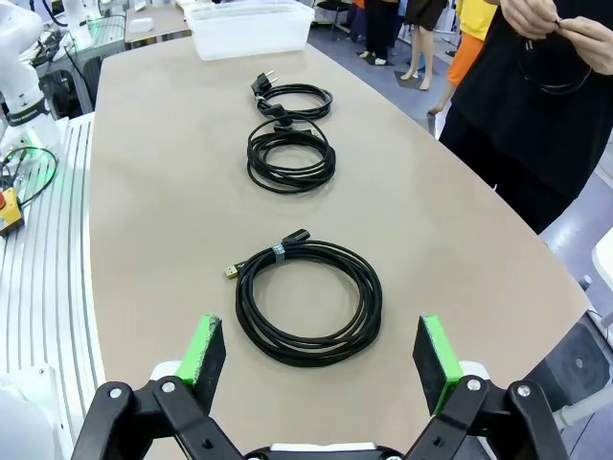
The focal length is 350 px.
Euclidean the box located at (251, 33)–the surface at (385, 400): 836 millimeters
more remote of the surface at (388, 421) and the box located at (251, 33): the box located at (251, 33)
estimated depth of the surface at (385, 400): 299 millimeters
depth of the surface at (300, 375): 313 millimeters
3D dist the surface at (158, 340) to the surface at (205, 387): 258 millimeters
